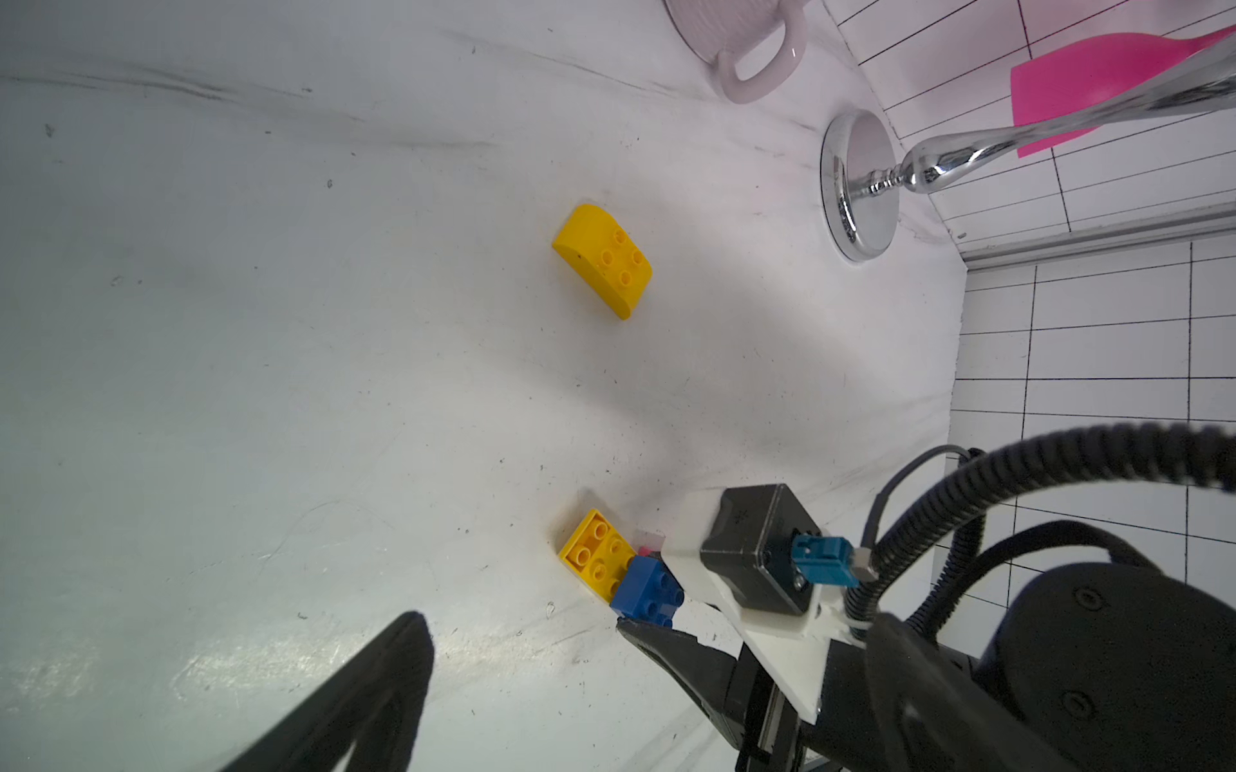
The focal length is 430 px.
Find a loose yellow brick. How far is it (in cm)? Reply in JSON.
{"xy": [602, 261], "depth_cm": 25.2}
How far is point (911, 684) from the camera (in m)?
0.077
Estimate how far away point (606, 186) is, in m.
0.278
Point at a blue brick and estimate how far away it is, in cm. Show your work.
Location: (645, 592)
Endpoints: (623, 579), (680, 607)
Apparent size = sqrt((680 - 623)^2 + (607 - 579)^2) = 64 px
Physical size ≈ 3.8 cm
Depth = focal length * physical size / apparent size = 430 * 3.8 / 64 = 25.5 cm
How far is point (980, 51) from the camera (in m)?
0.449
